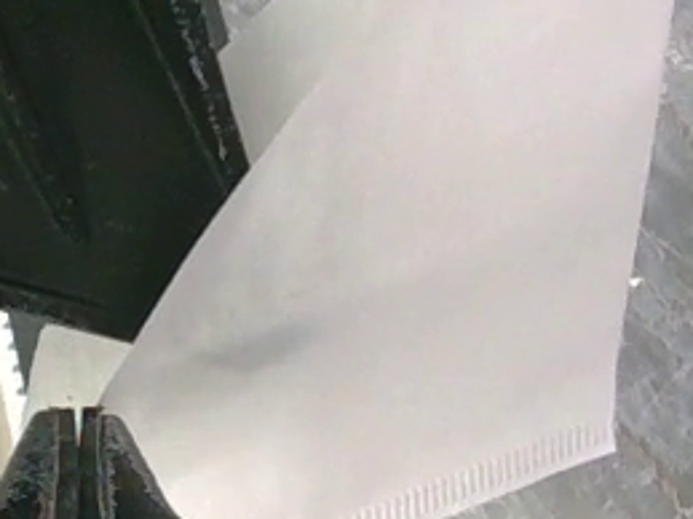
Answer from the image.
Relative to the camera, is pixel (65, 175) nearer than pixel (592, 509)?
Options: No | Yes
Yes
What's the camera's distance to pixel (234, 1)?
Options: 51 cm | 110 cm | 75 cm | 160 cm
51 cm
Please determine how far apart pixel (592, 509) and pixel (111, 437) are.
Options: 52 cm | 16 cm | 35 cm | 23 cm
35 cm
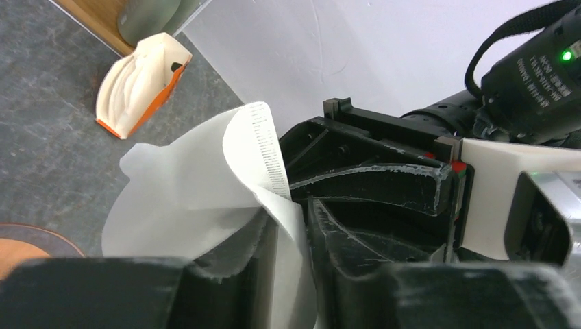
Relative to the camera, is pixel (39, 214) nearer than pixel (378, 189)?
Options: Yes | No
No
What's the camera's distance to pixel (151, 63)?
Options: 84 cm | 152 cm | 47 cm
47 cm
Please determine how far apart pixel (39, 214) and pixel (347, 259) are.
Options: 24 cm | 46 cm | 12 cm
46 cm
